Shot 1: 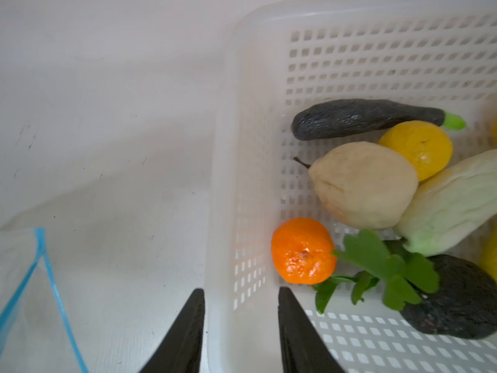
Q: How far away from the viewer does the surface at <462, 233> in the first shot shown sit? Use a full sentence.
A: The surface at <462, 233> in the first shot shown lies at roughly 18.4cm from the camera.
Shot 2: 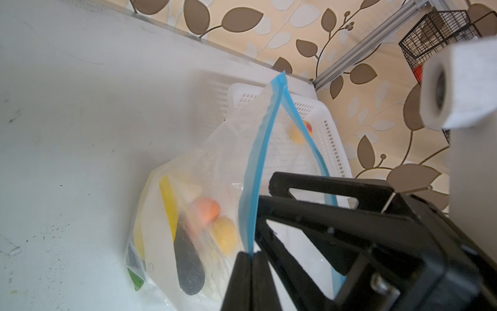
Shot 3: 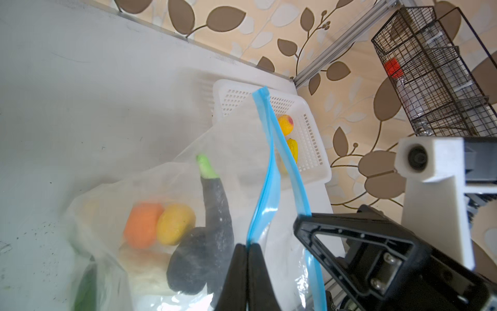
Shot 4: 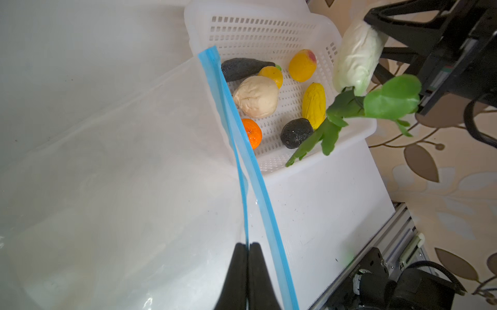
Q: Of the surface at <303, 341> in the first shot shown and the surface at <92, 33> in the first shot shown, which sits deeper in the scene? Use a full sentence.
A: Of the surface at <303, 341> in the first shot shown and the surface at <92, 33> in the first shot shown, the one with the larger depth is the surface at <92, 33> in the first shot shown.
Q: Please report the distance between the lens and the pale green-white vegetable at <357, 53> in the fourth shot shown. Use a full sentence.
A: The camera sees the pale green-white vegetable at <357, 53> in the fourth shot shown at a depth of 18.2cm.
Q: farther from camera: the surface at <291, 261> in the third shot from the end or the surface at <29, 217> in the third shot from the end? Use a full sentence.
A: Ranking the surface at <291, 261> in the third shot from the end and the surface at <29, 217> in the third shot from the end by depth, the farther comes out as the surface at <29, 217> in the third shot from the end.
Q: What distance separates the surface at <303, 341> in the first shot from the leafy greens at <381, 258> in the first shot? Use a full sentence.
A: The surface at <303, 341> in the first shot and the leafy greens at <381, 258> in the first shot are 9.8cm apart.
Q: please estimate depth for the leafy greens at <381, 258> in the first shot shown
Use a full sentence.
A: The camera is separated from the leafy greens at <381, 258> in the first shot shown by 13.8cm.
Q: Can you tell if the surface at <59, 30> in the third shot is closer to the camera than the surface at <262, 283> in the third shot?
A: No.
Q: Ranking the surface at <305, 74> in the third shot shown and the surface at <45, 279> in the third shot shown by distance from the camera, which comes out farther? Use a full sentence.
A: Between the surface at <305, 74> in the third shot shown and the surface at <45, 279> in the third shot shown, the one lying at greater depth is the surface at <305, 74> in the third shot shown.
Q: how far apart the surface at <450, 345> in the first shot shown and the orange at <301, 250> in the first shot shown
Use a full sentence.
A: Taking depth into account, the surface at <450, 345> in the first shot shown and the orange at <301, 250> in the first shot shown are 13.0cm apart.
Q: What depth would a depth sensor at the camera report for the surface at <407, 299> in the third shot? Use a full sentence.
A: Along the camera's viewing axis, the surface at <407, 299> in the third shot is 12.5cm out.
